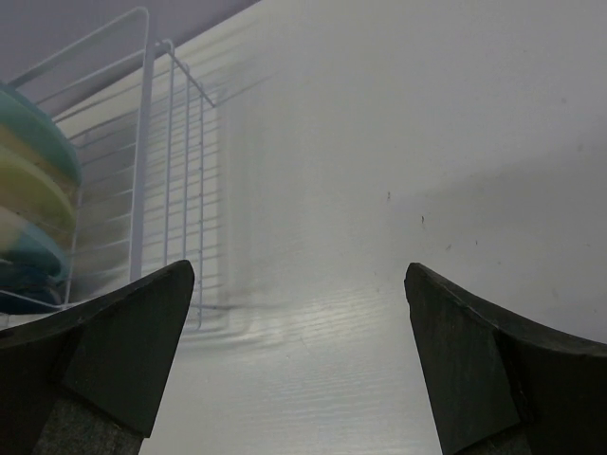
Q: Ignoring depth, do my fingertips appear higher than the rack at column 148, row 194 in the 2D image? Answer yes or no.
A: no
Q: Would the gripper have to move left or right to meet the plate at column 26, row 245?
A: left
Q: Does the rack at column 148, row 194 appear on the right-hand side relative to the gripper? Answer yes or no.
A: no
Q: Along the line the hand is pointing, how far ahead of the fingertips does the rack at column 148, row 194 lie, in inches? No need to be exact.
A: approx. 9 inches
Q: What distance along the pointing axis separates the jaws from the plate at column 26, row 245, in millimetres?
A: approx. 131 millimetres
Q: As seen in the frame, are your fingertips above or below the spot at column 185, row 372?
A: above
